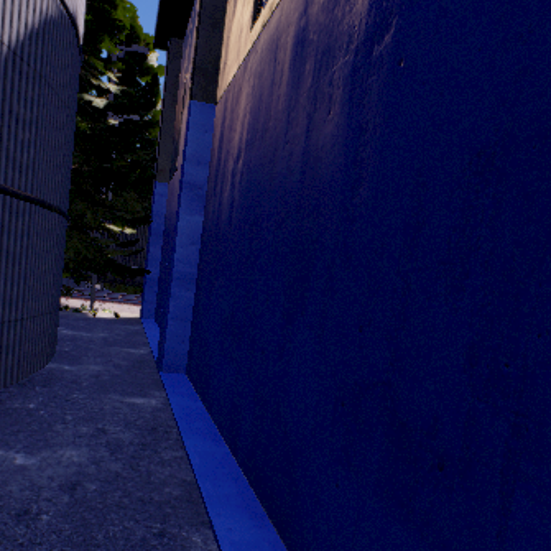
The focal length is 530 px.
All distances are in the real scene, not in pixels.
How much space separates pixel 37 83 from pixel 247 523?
6.79 m

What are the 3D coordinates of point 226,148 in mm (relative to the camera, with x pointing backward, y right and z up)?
(-8448, -790, 1900)

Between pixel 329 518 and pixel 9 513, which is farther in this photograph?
pixel 9 513

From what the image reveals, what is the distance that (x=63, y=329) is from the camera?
14102 millimetres

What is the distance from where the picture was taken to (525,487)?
1144mm

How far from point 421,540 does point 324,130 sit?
3.01 m

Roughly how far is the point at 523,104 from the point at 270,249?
3.31m

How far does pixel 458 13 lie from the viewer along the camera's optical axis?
2681mm

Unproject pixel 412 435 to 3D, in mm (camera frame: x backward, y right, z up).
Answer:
(-2459, 644, -769)

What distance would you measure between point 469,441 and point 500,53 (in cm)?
158

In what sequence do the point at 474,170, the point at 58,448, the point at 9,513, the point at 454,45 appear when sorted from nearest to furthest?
the point at 474,170 → the point at 454,45 → the point at 9,513 → the point at 58,448

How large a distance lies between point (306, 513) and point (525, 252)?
2401 millimetres

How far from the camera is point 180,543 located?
370 centimetres

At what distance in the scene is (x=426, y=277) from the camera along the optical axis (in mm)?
2564

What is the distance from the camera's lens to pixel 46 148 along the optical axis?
27.4 feet

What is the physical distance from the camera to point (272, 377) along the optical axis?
183 inches

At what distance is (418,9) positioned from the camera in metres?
3.07

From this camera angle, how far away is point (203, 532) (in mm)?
3928

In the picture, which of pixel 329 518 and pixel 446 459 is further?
pixel 329 518

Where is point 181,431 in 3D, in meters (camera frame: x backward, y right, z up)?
(-6.30, -1.17, -1.97)

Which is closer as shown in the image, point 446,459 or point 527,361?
point 527,361

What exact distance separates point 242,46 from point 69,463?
6.20 meters

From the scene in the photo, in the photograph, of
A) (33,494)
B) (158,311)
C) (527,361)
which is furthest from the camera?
(158,311)
